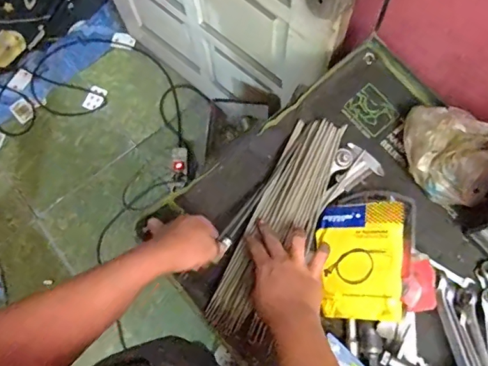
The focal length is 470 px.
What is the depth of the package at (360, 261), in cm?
67.2
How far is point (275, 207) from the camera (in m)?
0.699
